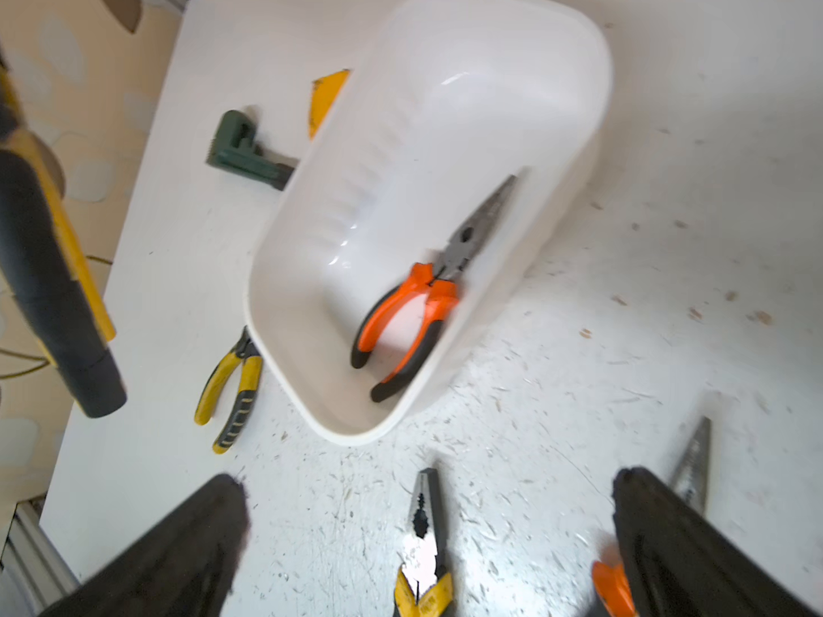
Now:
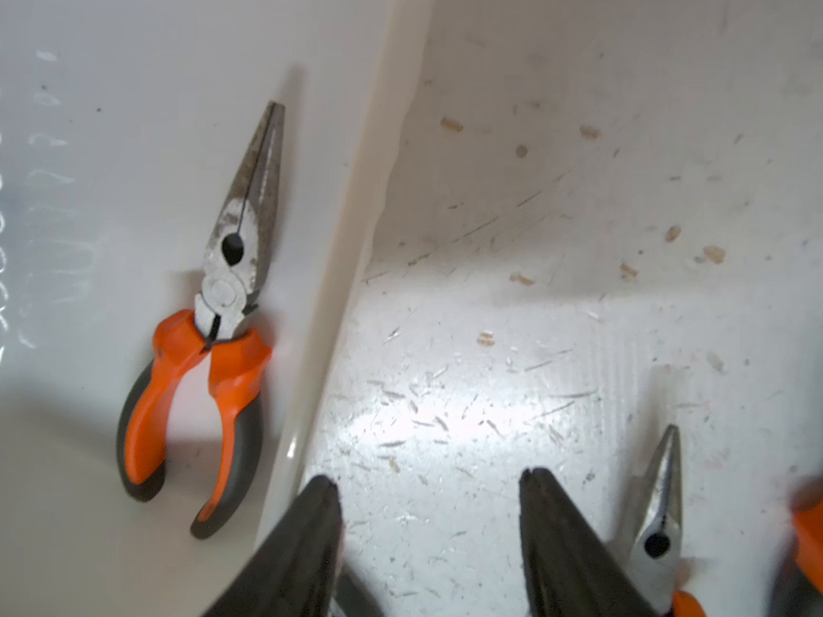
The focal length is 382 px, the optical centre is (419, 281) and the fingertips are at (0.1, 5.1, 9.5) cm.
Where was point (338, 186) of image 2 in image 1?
[527, 222]
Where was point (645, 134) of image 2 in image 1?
[717, 231]
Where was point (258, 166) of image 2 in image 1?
[496, 199]
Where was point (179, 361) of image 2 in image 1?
[418, 282]
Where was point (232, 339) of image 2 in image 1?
[448, 279]
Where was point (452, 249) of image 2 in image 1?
[579, 272]
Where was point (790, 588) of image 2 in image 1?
out of view
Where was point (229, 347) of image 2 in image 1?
[445, 282]
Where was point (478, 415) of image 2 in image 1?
[566, 386]
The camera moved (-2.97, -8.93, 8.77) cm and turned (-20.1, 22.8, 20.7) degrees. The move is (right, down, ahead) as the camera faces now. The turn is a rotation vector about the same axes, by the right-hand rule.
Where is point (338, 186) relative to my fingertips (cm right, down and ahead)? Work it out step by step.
In image 1: (527, 222)
Lens distortion: small
Corrected for the turn = (527, 222) rotated by (20.1, -22.8, -20.7) degrees = (320, 63)
Shift in y = 63 - 186 = -123 px
Pixels from centre = 63 - 281 = -218 px
Depth = (focal length · move down - pixels from centre · move ahead) / shift = (382 · (-8.93) - (-218) · 8.77) / (-123) = (-3411.26 - (-1911.86)) / (-123) = -1499.4 / (-123) = 12.2 cm
Right of the camera ≈ -2.6 cm
Down from the camera ≈ -2.8 cm
Offset = (right, down, depth) - fingertips = (-2.6, -2.8, 12.2) - (0.1, 5.1, 9.5) = (-2.7, -7.9, 2.7) cm
Is that point where the fingertips would close? no
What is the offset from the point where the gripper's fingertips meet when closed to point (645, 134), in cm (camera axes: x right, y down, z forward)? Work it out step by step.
In image 1: (717, 231)
Lens distortion: small
Corrected for the turn = (717, 231) rotated by (20.1, -22.8, -20.7) degrees = (493, 32)
Shift in x = 493 - 645 = -152 px
Pixels from centre = 493 - 419 = 74 px
Depth = (focal length · move right - pixels from centre · move ahead) / shift = (382 · (-2.97) - 74 · 8.77) / (-152) = (-1134.54 - 648.98) / (-152) = -1783.52 / (-152) = 11.7 cm
Right of the camera ≈ 6.9 cm
Down from the camera ≈ -4.2 cm
Offset = (right, down, depth) - fingertips = (6.9, -4.2, 11.7) - (0.1, 5.1, 9.5) = (6.8, -9.3, 2.2) cm
Is that point where the fingertips would close? no
